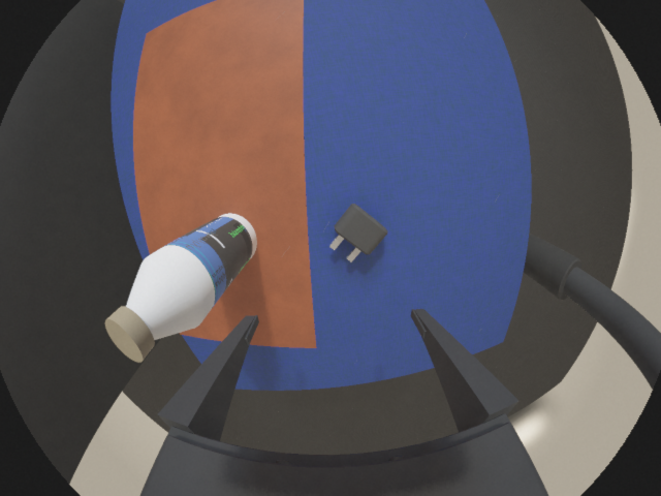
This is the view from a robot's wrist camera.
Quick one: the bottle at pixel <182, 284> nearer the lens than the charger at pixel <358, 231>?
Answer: Yes
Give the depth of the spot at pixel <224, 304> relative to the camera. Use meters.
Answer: 0.26 meters
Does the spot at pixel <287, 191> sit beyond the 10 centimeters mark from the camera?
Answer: Yes
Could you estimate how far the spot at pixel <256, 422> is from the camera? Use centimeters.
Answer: 186 centimeters
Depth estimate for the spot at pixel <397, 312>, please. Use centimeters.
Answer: 26 centimeters
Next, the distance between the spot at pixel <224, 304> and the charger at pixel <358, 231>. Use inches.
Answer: 8 inches
